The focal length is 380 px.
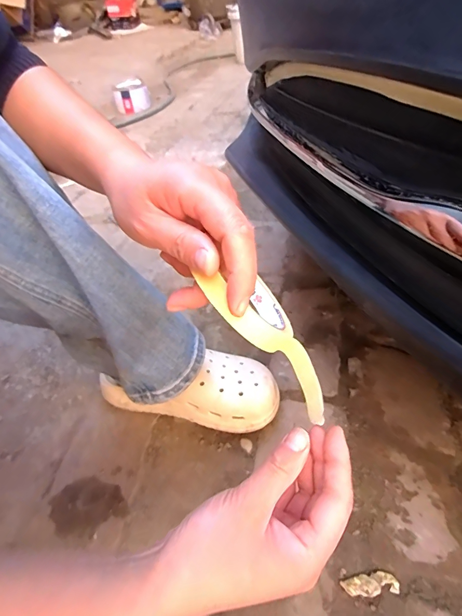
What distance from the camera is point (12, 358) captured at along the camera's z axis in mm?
638

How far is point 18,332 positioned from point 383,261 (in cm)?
63.2

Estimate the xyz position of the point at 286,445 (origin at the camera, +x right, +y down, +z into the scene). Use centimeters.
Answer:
(3.6, 8.9, 24.3)

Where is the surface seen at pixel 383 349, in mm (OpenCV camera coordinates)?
(233, 63, 575)

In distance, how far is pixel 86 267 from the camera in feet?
1.026

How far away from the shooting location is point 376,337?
590 mm

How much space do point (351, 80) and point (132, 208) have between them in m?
0.183

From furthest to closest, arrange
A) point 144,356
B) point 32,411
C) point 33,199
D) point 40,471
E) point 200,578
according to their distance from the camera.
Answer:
point 32,411, point 40,471, point 144,356, point 33,199, point 200,578

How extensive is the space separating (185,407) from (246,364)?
0.100 metres

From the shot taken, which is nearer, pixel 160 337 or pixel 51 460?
pixel 160 337

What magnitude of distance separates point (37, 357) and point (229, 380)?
0.358m

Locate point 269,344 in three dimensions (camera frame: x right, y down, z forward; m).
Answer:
(0.024, 0.023, 0.236)

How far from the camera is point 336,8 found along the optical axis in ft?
0.774

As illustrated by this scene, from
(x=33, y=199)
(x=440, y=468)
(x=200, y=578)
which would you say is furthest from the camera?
(x=440, y=468)

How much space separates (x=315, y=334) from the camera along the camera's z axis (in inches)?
24.14

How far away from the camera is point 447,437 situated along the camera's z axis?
468 mm

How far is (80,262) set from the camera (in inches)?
12.14

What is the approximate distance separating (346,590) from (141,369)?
0.297 m

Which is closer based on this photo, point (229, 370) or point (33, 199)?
point (33, 199)

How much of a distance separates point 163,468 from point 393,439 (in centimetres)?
29.3

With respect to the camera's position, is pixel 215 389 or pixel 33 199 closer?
pixel 33 199

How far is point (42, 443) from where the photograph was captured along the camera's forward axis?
0.522 metres

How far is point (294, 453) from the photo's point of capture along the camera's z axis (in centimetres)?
23.9
